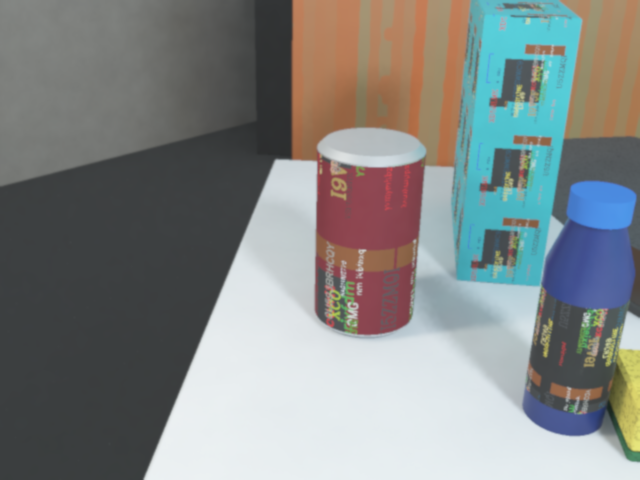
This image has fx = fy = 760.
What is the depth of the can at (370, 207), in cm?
47.8
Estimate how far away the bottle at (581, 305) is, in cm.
39.9
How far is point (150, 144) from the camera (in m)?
3.171
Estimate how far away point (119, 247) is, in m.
2.287
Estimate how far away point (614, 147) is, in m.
0.866
